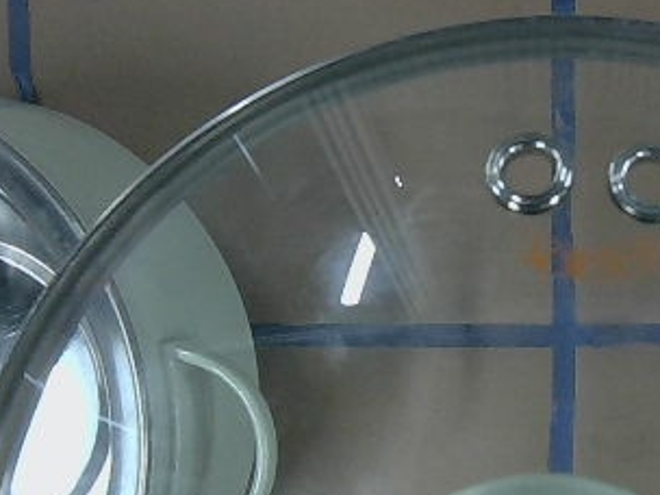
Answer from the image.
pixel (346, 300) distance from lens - 44 cm
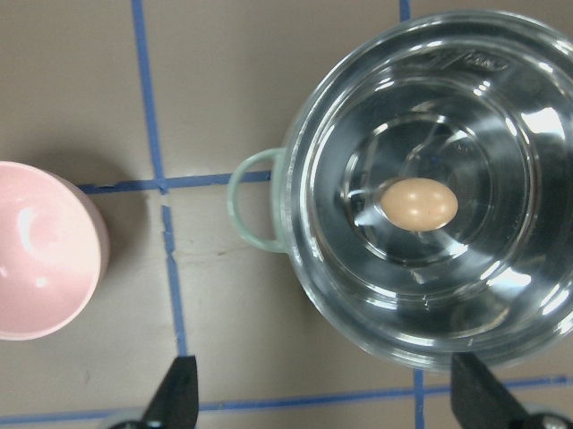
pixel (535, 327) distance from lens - 30 cm
